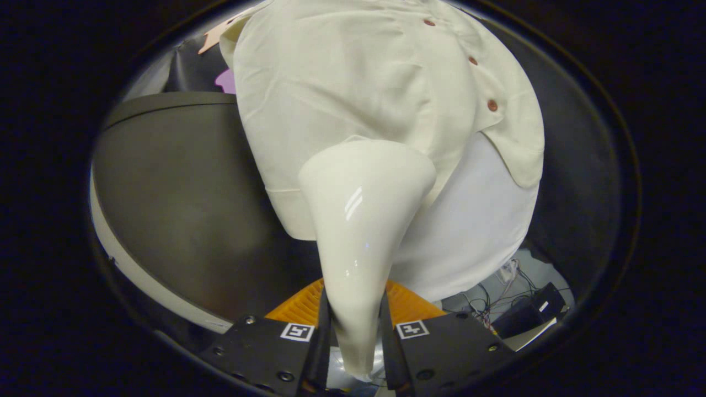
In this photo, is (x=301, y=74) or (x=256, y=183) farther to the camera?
(x=256, y=183)

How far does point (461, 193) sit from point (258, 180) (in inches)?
8.29

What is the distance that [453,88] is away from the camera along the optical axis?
113 mm

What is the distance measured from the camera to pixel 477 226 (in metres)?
0.182

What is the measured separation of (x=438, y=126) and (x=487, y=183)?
0.334 feet

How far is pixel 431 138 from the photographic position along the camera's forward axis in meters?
0.135

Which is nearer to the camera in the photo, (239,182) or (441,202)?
(239,182)

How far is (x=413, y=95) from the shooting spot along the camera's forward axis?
0.120 meters

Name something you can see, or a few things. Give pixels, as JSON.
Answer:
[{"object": "cream shirt", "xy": [353, 77]}, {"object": "garment steamer", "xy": [361, 220]}]

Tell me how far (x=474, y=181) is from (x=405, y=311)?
0.165 meters

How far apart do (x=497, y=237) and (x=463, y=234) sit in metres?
0.070

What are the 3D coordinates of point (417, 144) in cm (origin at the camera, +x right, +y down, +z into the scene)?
(5.1, -5.9, 13.9)

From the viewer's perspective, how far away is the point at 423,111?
0.420 ft

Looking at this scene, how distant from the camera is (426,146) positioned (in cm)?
13.7

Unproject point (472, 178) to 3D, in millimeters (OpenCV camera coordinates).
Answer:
(126, -33, 166)

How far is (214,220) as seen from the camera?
0.359 ft

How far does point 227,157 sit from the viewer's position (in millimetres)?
123

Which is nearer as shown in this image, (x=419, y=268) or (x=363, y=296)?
(x=363, y=296)
